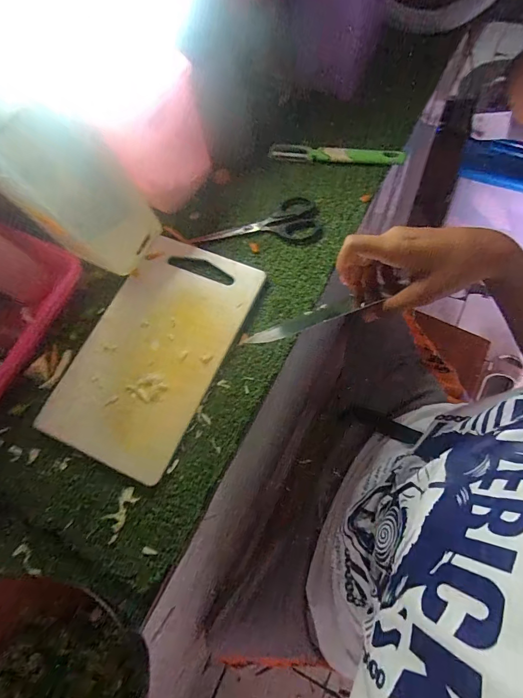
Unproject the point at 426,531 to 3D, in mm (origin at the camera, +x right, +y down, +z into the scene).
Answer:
(117, 127, 230)

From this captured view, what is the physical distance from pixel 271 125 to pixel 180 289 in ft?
1.396

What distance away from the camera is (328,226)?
1.377ft

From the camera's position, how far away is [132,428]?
14.47 inches

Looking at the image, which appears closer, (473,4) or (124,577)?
(124,577)

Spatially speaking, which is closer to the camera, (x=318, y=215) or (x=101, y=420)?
(x=101, y=420)

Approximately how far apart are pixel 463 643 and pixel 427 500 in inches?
3.99

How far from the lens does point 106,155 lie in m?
0.407

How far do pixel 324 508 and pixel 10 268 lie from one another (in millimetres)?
491

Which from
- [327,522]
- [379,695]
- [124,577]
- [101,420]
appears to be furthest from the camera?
[327,522]

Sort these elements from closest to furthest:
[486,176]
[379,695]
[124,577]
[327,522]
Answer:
[379,695], [124,577], [327,522], [486,176]

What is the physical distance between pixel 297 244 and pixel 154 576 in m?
0.363

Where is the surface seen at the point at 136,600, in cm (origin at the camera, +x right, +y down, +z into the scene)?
(-10.1, 21.3, 31.5)

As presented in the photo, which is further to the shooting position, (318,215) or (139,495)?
(318,215)

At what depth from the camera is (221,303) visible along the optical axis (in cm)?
39.8

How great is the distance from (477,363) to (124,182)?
1124 mm

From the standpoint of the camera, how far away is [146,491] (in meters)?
0.350

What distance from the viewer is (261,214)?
44.1 cm

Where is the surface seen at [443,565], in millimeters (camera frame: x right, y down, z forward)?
(112, 131, 199)

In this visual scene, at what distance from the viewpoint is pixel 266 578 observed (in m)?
0.607

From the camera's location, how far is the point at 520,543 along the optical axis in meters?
0.159

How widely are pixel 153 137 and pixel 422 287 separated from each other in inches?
12.32

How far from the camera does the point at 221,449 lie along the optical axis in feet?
1.147
